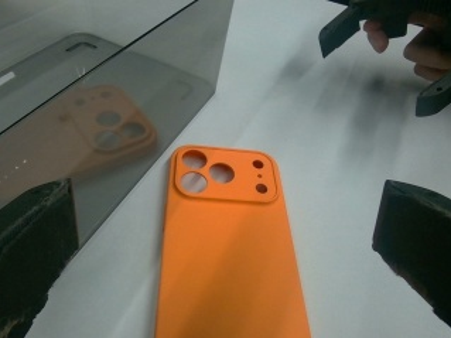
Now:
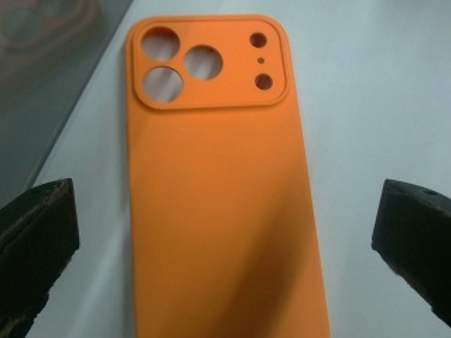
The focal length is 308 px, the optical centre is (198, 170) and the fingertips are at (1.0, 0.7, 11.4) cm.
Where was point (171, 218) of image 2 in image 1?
[192, 269]
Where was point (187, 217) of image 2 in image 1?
[204, 269]
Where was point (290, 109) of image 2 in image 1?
[280, 206]
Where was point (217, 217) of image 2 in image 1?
[226, 272]
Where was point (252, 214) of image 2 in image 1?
[253, 271]
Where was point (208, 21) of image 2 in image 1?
[226, 151]
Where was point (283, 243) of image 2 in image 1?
[276, 290]
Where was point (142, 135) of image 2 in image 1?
[176, 211]
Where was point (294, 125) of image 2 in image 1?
[283, 216]
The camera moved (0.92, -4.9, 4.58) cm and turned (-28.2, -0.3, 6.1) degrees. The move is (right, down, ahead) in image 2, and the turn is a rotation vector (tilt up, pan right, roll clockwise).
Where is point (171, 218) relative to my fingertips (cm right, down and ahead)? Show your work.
Match in image 1: (192, 269)
Lens distortion: small
Corrected for the turn = (192, 269) rotated by (28.2, 0.3, -6.1) degrees = (196, 114)
Shift in y = 114 - 218 = -104 px
Pixels from centre = 114 - 170 = -56 px
Depth = (focal length * move down - pixels from centre * move ahead) / shift = (308 * (-4.9) - (-56) * 4.58) / (-104) = (-1509.2 - (-256.48)) / (-104) = -1252.72 / (-104) = 12.0 cm
Right of the camera = (x - centre x) * depth / focal length = (171 - 198) * 12.0 / 308 = -1.1 cm
Down from the camera = (y - centre y) * depth / focal length = (218 - 170) * 12.0 / 308 = 1.9 cm
Offset = (right, down, depth) - fingertips = (-1.1, 1.9, 12.0) - (1.0, 0.7, 11.4) = (-2.1, 1.2, 0.6) cm
Between the fingers? maybe
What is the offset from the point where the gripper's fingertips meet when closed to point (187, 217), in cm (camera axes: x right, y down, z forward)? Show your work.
Match in image 1: (204, 269)
Lens distortion: small
Corrected for the turn = (204, 269) rotated by (28.2, 0.3, -6.1) degrees = (208, 113)
Shift in y = 113 - 217 = -104 px
Pixels from centre = 113 - 170 = -57 px
Depth = (focal length * move down - pixels from centre * move ahead) / shift = (308 * (-4.9) - (-57) * 4.58) / (-104) = (-1509.2 - (-261.06)) / (-104) = -1248.14 / (-104) = 12.0 cm
Right of the camera = (x - centre x) * depth / focal length = (187 - 198) * 12.0 / 308 = -0.4 cm
Down from the camera = (y - centre y) * depth / focal length = (217 - 170) * 12.0 / 308 = 1.8 cm
Offset = (right, down, depth) - fingertips = (-0.4, 1.8, 12.0) - (1.0, 0.7, 11.4) = (-1.4, 1.1, 0.6) cm
Between the fingers? maybe
